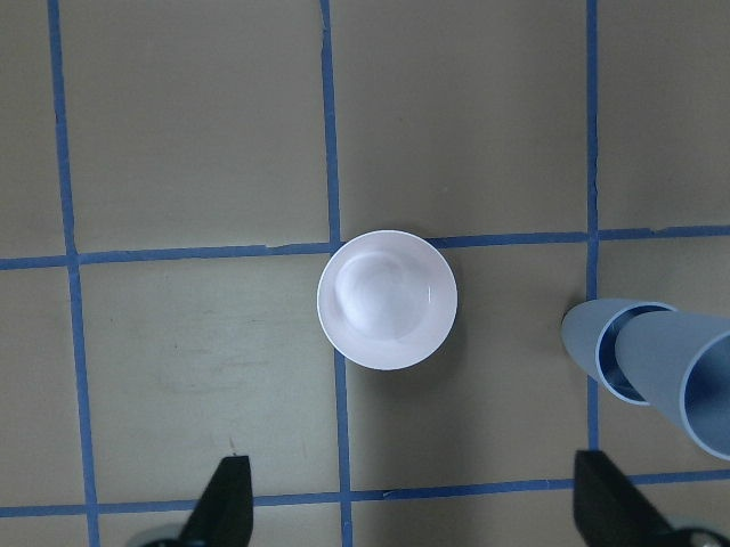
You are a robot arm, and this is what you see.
The surface at <106, 520> lies at roughly 0.515 metres from the camera.
The segment joining the surface at <538, 472> and the stacked cups at <643, 354> has a length of 0.209 metres.
The camera is separated from the surface at <609, 152> by 0.495 metres.
